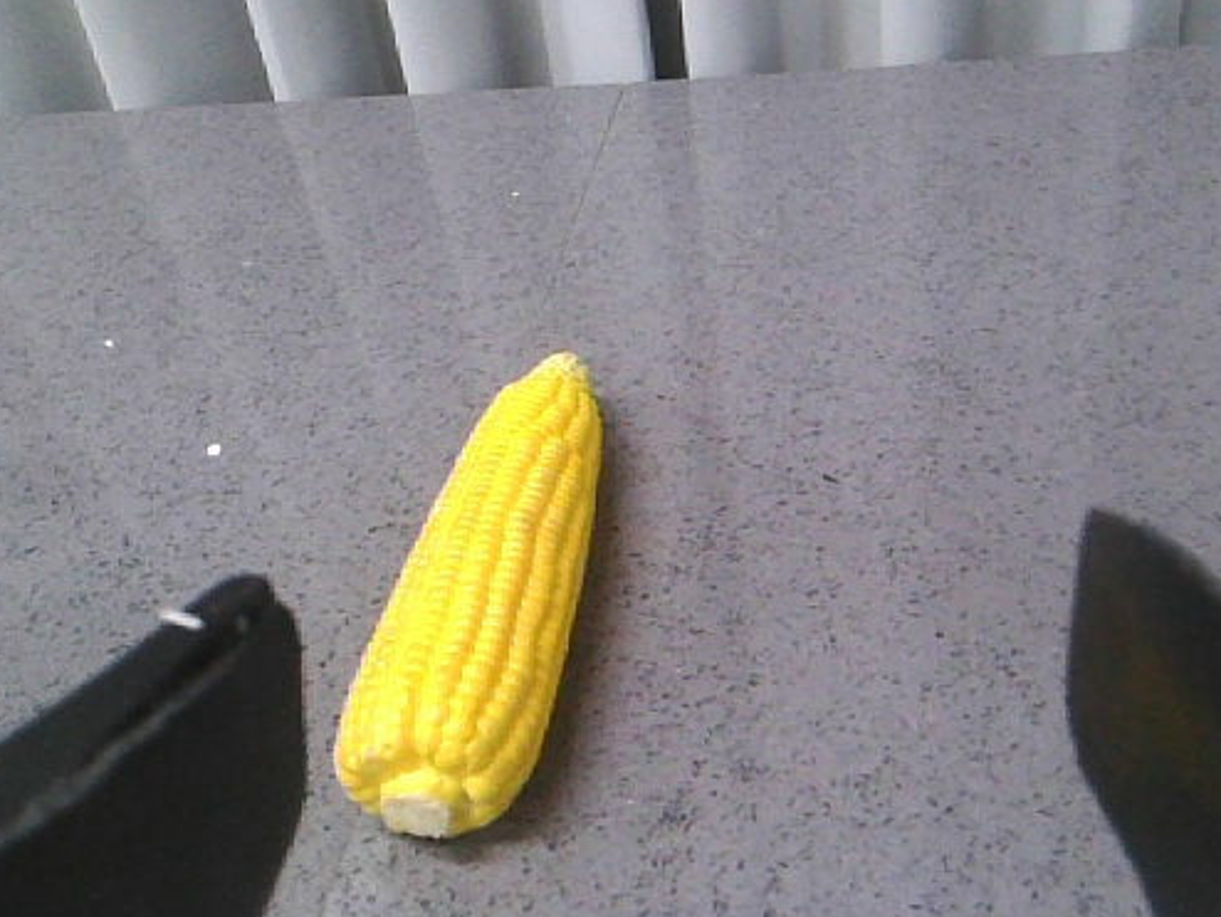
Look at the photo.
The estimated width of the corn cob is 5.0 centimetres.
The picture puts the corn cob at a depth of 32.1 centimetres.
